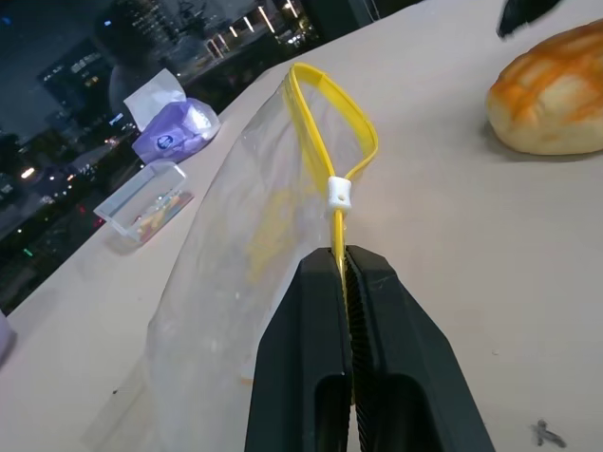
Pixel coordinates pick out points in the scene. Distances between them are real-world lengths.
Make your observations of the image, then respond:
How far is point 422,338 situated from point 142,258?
37.7 centimetres

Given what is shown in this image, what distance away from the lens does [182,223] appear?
1.344ft

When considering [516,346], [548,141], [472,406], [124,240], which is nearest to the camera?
[472,406]

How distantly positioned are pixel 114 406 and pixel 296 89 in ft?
0.688

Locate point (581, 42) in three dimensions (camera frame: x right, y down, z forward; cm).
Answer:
(13.6, -9.0, 18.5)

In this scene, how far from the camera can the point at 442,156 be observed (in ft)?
0.794

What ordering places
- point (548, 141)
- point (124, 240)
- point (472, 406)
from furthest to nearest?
1. point (124, 240)
2. point (548, 141)
3. point (472, 406)

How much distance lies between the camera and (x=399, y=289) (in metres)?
0.075

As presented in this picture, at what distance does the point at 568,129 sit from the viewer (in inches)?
7.02

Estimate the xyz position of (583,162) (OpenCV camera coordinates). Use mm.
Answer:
(138, -31, 184)

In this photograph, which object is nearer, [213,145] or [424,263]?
[424,263]

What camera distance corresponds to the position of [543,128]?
18.3cm

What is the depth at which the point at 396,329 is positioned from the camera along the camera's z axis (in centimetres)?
6.6

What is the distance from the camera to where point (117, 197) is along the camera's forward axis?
523mm

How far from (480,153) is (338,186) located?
0.515ft

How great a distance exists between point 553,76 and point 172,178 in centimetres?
41.0

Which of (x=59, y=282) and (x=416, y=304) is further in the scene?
(x=59, y=282)

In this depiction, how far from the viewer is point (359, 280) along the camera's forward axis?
0.254 ft

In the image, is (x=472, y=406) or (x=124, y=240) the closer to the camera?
(x=472, y=406)

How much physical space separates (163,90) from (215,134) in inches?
4.02

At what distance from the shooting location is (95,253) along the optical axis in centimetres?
49.3

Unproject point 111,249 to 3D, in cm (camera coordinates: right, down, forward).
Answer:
(-23.5, 2.9, 47.2)

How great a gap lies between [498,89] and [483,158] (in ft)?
0.125
